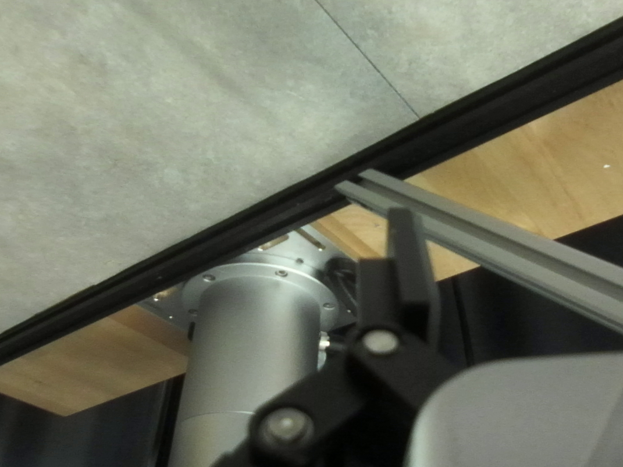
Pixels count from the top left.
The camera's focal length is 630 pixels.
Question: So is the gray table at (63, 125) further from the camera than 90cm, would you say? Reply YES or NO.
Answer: NO

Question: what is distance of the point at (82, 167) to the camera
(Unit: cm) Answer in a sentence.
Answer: Looking through the camera, the point at (82, 167) is about 39.8cm away.

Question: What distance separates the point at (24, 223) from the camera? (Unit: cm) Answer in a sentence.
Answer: Looking through the camera, the point at (24, 223) is about 44.8cm away.

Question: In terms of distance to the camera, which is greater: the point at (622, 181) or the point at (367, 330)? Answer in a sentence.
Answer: Measured from the camera, the farther of the point at (622, 181) and the point at (367, 330) is the point at (622, 181).

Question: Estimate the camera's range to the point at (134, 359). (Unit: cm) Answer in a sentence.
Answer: The range from the camera to the point at (134, 359) is 60.5cm.

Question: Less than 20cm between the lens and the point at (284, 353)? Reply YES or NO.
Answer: NO

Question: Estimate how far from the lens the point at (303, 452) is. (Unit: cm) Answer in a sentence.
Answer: The camera depth at the point at (303, 452) is 9.9cm.

